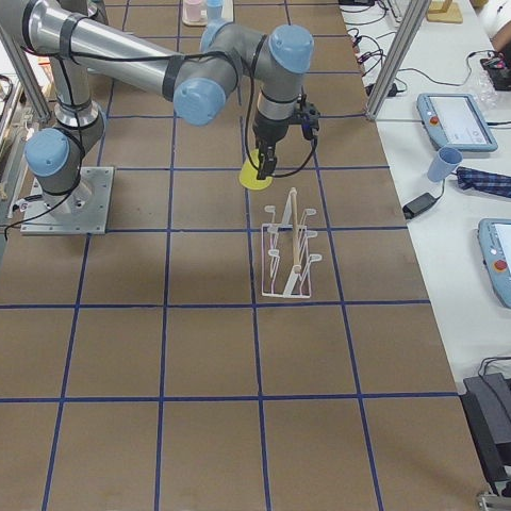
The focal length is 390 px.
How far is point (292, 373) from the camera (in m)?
0.973
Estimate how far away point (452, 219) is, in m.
1.286
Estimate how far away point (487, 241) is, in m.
1.202
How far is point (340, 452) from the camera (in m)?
0.884
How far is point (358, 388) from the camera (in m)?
0.954
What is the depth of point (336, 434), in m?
0.905
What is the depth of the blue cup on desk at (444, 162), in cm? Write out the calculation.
True size ≈ 12.8 cm
Endpoints: (431, 177), (456, 147)
Size in pixels = √((456 − 431)² + (177 − 147)²) = 39 px
Distance = focal length × true size / size in pixels = 390 × 12.8 / 39 = 128.0 cm
